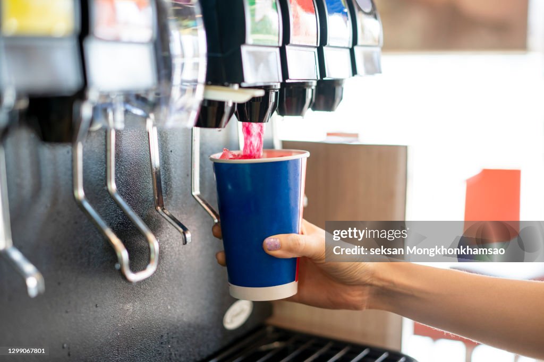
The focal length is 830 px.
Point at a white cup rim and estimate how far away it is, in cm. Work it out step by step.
Location: (266, 159)
Opposite edges: (210, 159), (308, 154)
Size in the image = √((308 - 210)² + (159 - 154)²) = 98 px
True size ≈ 9.0 cm
Depth = focal length × true size / size in the image = 830 × 9.0 / 98 = 76.2 cm
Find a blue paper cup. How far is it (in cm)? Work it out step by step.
Location: (260, 219)
Opposite edges: (256, 299), (264, 151)
Size in the image = √((264 - 256)² + (299 - 151)²) = 148 px
True size ≈ 13.7 cm
Depth = focal length × true size / size in the image = 830 × 13.7 / 148 = 76.8 cm
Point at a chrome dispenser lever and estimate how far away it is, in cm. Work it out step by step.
Location: (93, 213)
Opposite edges: (81, 105), (136, 281)
Size in the image = √((136 - 81)² + (281 - 105)²) = 184 px
True size ≈ 14.6 cm
Depth = focal length × true size / size in the image = 830 × 14.6 / 184 = 65.9 cm
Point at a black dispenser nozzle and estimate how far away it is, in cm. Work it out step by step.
Location: (258, 107)
Opposite edges: (238, 119), (279, 92)
Size in the image = √((279 - 238)² + (119 - 92)²) = 49 px
True size ≈ 4.5 cm
Depth = focal length × true size / size in the image = 830 × 4.5 / 49 = 76.2 cm
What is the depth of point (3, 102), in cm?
55.4
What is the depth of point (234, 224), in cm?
76.2
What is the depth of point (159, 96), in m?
0.635
